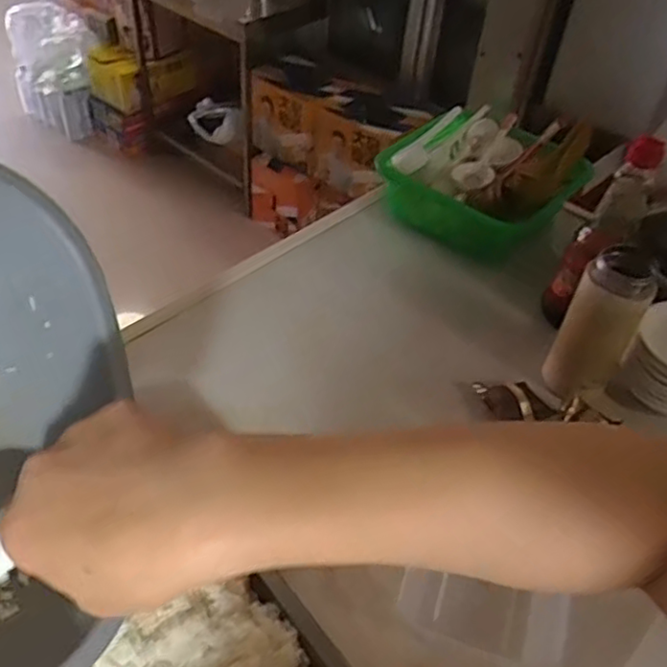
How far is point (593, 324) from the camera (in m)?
0.60
